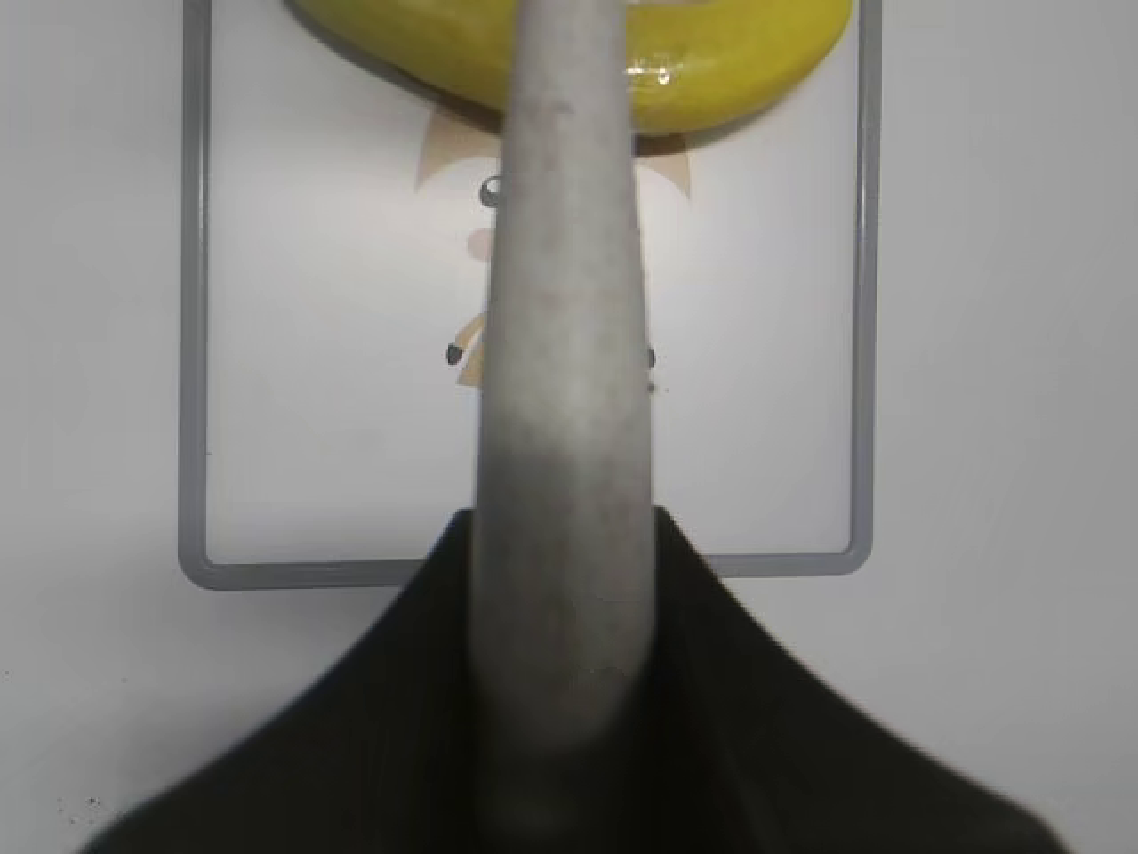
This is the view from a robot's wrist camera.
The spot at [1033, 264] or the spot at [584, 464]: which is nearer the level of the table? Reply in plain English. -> The one that's lower is the spot at [1033, 264].
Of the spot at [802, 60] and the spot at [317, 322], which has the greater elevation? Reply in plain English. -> Of the spot at [802, 60] and the spot at [317, 322], the spot at [802, 60] is higher.
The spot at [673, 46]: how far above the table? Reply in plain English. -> Relative to the table, the height of the spot at [673, 46] is 35 millimeters.
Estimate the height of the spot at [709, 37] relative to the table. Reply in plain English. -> Relative to the table, the height of the spot at [709, 37] is 34 millimeters.
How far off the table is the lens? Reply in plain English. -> The lens's height over the table is 286 millimeters.
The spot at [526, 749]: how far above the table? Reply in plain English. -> Relative to the table, the height of the spot at [526, 749] is 204 millimeters.
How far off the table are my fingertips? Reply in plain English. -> To bring its tips level with the table, the hand must descend 166 millimeters.
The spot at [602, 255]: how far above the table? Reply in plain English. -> Relative to the table, the height of the spot at [602, 255] is 198 millimeters.
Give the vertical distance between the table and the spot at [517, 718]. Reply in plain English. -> Relative to the table, the height of the spot at [517, 718] is 204 millimeters.
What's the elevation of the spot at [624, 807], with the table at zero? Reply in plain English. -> Measured up from the table, the spot at [624, 807] is at 204 millimeters.
